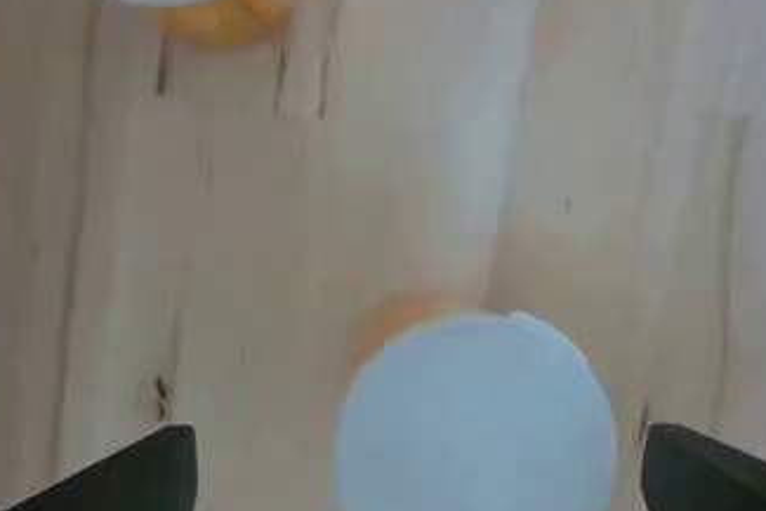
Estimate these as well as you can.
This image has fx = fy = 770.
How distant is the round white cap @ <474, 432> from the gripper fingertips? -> Estimated at 13 mm.
